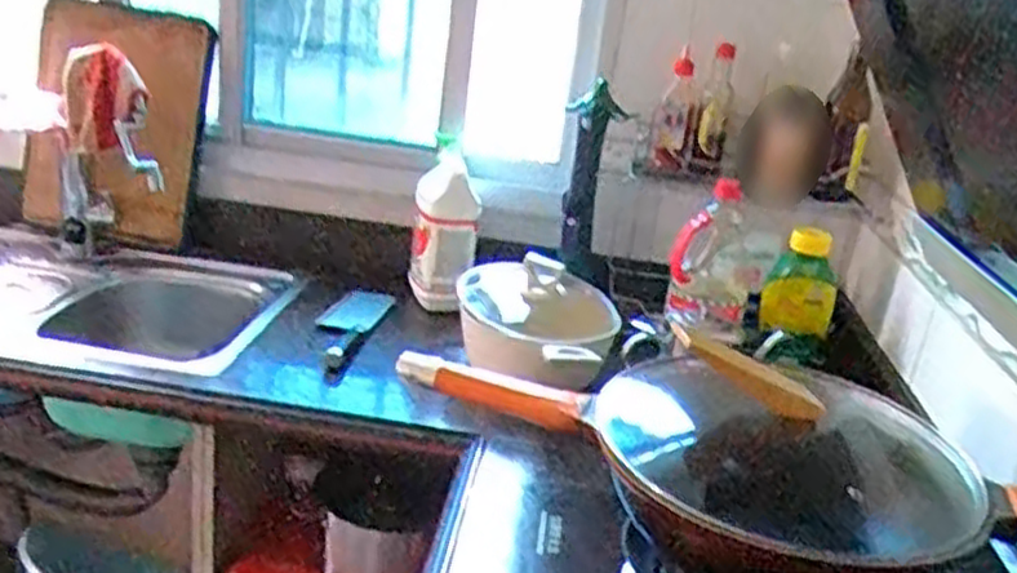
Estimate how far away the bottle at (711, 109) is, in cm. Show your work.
Edge pixels: (728, 41), (701, 177)
Physical size: about 20.7 cm
Size in the image = sqrt((728 - 701)^2 + (177 - 41)^2) = 139 px
Focal length: about 930 px
Distance = focal length * physical size / size in the image = 930 * 20.7 / 139 = 138.5 cm
